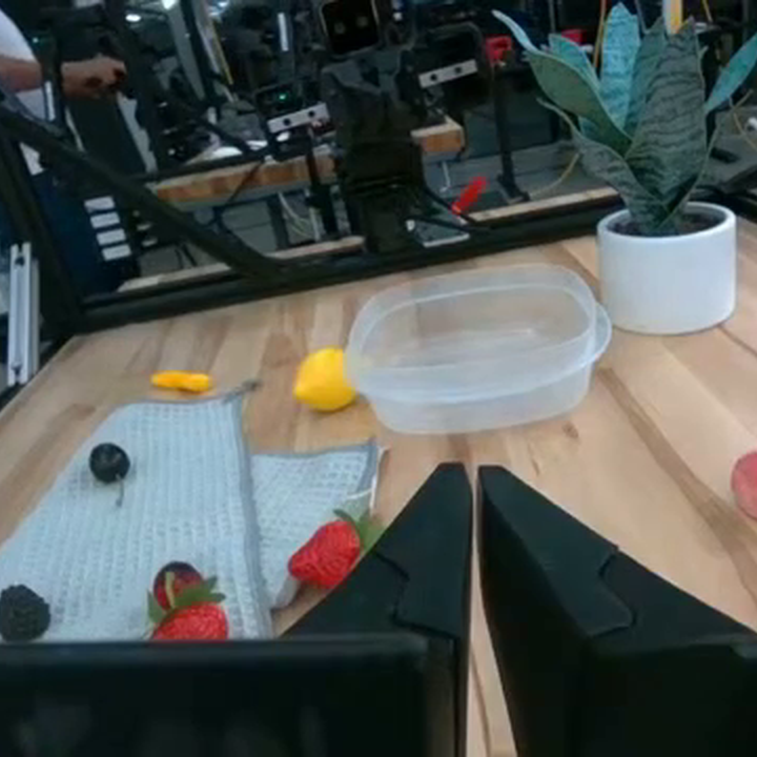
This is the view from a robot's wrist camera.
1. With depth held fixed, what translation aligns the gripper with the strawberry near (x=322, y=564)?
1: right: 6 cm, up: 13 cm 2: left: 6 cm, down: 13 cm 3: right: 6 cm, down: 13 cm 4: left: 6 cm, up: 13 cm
2: left: 6 cm, down: 13 cm
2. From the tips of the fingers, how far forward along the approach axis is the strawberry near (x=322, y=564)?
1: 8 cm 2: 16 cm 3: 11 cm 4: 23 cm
2: 16 cm
